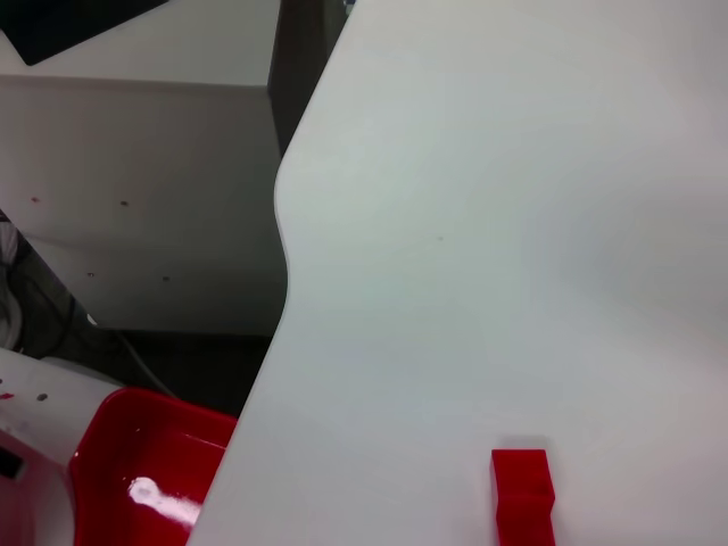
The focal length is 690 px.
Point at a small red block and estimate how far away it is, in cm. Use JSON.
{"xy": [524, 495], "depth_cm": 19.4}
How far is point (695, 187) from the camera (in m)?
0.258
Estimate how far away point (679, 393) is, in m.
0.221
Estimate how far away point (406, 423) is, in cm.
21.8
